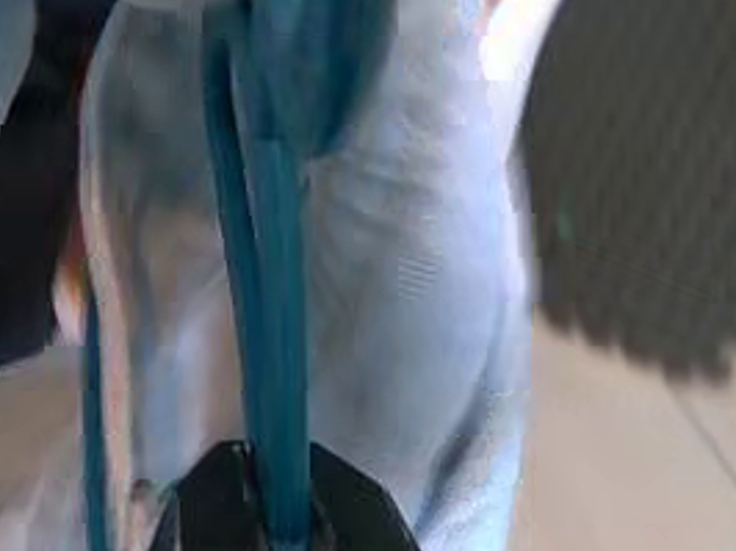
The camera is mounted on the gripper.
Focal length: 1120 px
What's the range from the camera to the spot at (x=499, y=455)? (in metres)
0.13
Estimate how far the spot at (x=433, y=524) lies from the spot at (x=280, y=253) in the physical scene. (in metres)
0.05
Verify: the spot at (x=280, y=253) has smaller depth from the camera than the spot at (x=485, y=314). (yes/no)
Yes
The spot at (x=385, y=502) is how far from the camera? (in metres)
0.09
Need depth of the spot at (x=510, y=411) from the camera. (in metres)
0.13
How far into the scene is the spot at (x=493, y=405), counting from the camera? (in metres)
0.13
